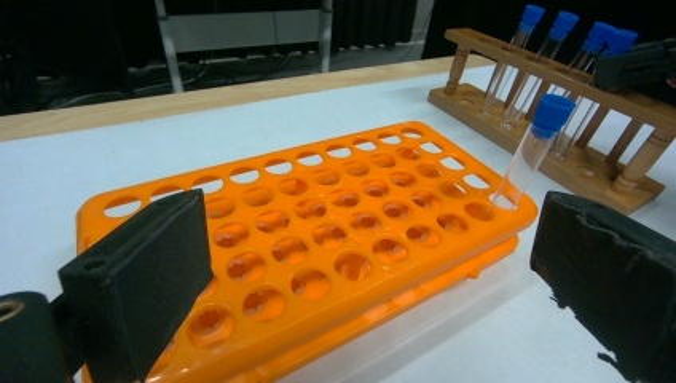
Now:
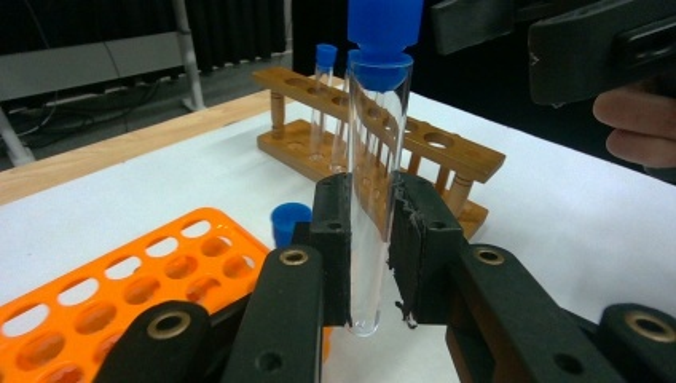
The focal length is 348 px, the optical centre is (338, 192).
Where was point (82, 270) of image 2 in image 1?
[337, 139]
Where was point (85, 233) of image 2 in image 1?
[301, 133]
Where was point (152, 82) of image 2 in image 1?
[286, 54]
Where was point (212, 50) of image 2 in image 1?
[342, 33]
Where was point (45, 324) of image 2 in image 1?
[324, 163]
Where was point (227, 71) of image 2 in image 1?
[351, 53]
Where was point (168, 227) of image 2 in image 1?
[391, 127]
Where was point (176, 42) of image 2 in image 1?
[317, 19]
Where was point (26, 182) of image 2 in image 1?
[245, 96]
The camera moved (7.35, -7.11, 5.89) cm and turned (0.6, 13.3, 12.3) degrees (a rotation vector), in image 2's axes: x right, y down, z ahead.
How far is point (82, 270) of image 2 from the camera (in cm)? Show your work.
Same point in image 1: (337, 139)
Lens distortion: small
Corrected for the turn = (337, 139) rotated by (-0.6, -13.3, -12.3) degrees = (244, 151)
Shift in x = 244 - 82 = 162 px
Pixels from centre = 244 - 338 = -94 px
Depth = (focal length · move right - pixels from centre · move ahead) / shift = (348 · 7.35 - (-94) · 5.89) / 162 = (2557.8 - (-553.66)) / 162 = 3111.46 / 162 = 19.2 cm
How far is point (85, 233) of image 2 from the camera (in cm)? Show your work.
Same point in image 1: (301, 133)
Lens distortion: small
Corrected for the turn = (301, 133) rotated by (-0.6, -13.3, -12.3) degrees = (204, 152)
Shift in x = 204 - 85 = 119 px
Pixels from centre = 204 - 338 = -134 px
Depth = (focal length · move right - pixels from centre · move ahead) / shift = (348 · 7.35 - (-134) · 5.89) / 119 = (2557.8 - (-789.26)) / 119 = 3347.06 / 119 = 28.1 cm
